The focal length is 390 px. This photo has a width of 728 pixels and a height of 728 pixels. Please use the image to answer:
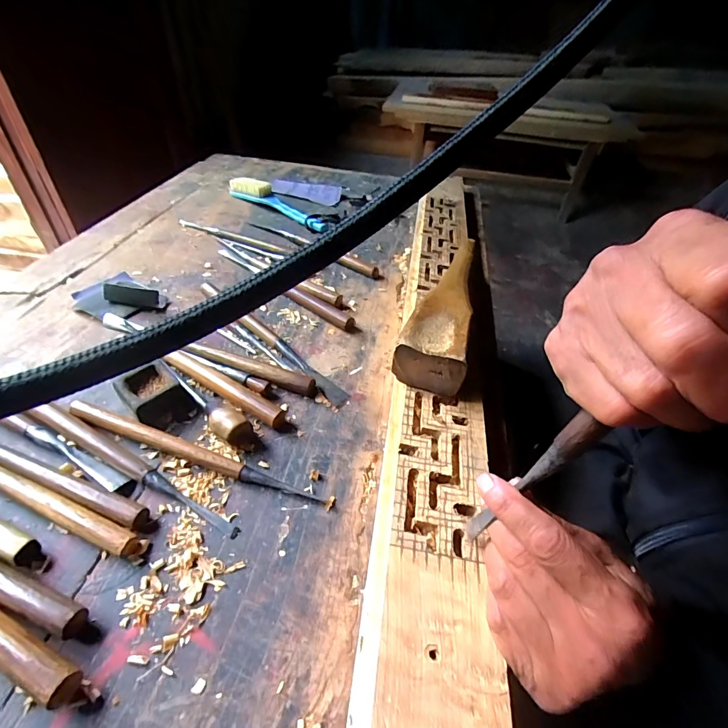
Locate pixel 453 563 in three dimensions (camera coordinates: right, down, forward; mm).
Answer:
(58, 129, 252)

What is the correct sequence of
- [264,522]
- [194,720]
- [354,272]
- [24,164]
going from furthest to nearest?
1. [24,164]
2. [354,272]
3. [264,522]
4. [194,720]

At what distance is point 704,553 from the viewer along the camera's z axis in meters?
0.22

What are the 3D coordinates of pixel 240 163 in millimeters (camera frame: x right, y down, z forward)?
(-272, -441, 857)

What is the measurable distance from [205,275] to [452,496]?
430 millimetres

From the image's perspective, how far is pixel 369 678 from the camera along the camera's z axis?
0.680 ft

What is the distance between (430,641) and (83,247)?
25.03 inches

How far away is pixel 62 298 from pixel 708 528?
635 millimetres

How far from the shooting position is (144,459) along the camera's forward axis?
1.075ft

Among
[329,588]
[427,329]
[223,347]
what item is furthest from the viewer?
[223,347]

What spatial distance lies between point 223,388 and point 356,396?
12.8 cm

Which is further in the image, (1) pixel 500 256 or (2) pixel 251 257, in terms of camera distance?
(1) pixel 500 256

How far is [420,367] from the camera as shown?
1.120 ft

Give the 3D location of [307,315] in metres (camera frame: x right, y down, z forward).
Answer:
(-0.069, -0.059, 0.479)

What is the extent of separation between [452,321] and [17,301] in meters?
0.51

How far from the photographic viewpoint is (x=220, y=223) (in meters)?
0.65

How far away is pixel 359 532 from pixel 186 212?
611mm

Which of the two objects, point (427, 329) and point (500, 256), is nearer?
point (427, 329)

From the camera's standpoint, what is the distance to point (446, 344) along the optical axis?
1.131 feet

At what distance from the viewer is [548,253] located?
1732 millimetres

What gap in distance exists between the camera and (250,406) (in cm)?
35.7

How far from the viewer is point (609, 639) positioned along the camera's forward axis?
18.7 cm

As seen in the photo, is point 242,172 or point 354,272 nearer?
point 354,272
